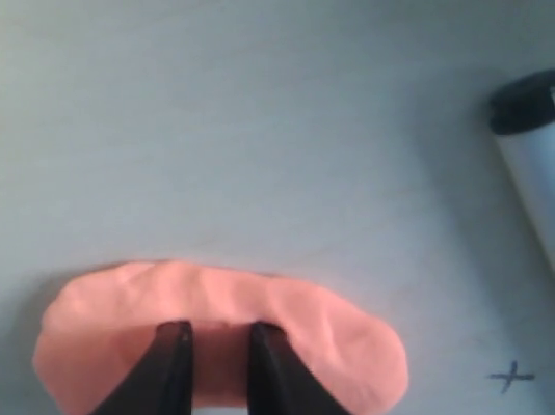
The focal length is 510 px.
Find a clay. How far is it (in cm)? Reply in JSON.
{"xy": [99, 326], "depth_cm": 12.0}
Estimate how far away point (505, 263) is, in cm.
11.4
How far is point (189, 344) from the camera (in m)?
0.10
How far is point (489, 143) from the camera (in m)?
0.10
